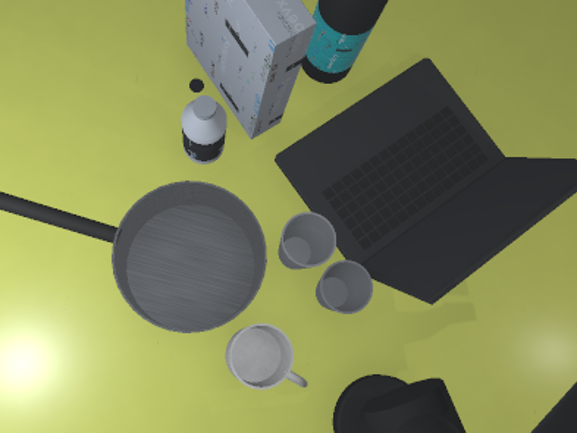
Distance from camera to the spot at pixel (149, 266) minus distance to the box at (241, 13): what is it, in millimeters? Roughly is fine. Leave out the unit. 188
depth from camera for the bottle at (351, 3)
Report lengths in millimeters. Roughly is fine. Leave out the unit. 755
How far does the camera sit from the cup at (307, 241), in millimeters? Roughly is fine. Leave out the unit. 905
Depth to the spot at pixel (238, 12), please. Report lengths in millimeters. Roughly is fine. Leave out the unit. 683
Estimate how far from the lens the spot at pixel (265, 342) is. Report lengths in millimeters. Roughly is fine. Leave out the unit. 867
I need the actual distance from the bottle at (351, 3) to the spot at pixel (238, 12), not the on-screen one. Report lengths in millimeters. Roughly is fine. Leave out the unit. 159
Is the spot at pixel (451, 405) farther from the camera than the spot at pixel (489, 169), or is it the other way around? spot at pixel (489, 169)
